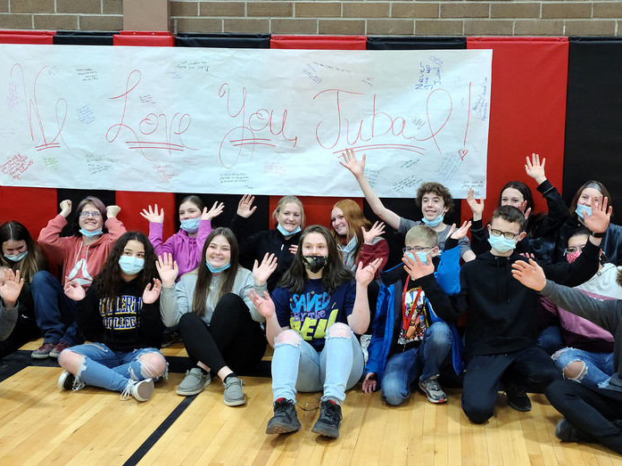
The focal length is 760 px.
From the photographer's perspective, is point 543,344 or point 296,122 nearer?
point 543,344

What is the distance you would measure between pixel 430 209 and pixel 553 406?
5.14 ft

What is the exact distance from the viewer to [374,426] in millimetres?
3841

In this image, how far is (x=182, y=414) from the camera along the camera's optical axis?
400 cm

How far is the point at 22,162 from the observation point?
5824 millimetres

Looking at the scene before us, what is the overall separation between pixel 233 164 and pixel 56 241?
1376 mm

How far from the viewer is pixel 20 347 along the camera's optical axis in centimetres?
523

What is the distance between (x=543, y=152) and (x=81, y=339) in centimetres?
340

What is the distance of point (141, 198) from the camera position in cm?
571

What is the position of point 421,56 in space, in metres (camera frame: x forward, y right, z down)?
(5.29, 0.78, -1.24)

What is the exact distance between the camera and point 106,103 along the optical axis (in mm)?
5672

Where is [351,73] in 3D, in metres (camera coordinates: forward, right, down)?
(5.38, 0.29, -1.13)

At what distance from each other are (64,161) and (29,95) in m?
0.55

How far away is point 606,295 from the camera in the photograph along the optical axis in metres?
4.40

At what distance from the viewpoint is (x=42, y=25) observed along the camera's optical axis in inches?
228

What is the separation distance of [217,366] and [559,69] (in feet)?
9.98

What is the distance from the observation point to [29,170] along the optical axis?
19.1ft

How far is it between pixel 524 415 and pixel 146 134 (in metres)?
3.35

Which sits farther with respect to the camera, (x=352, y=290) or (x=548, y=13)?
(x=548, y=13)

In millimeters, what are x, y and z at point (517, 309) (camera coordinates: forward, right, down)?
(4067, 1118, 416)

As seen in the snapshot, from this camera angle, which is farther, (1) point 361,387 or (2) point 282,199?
(2) point 282,199
